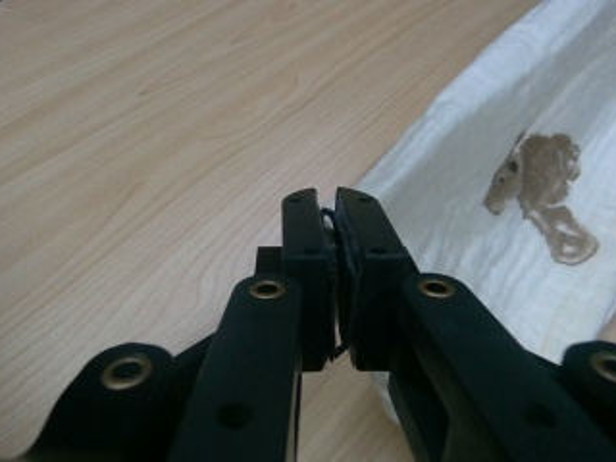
(1) quick q: the cloth near [564, 106] under 300 millimeters from the cam?
Solution: yep
(2) Find the distance between the point at [359, 206] and the camera. A rough figure will do.
Solution: 94 millimeters
(3) distance camera the point at [183, 62]
A rough figure will do.
Solution: 285 millimeters
(4) Find the real distance, not the image one, between the cloth near [564, 106] and the point at [337, 79]. A rough figure will do.
Solution: 131 millimeters
(5) Depth to the point at [89, 160], please. A rough figure will do.
Solution: 240 millimeters
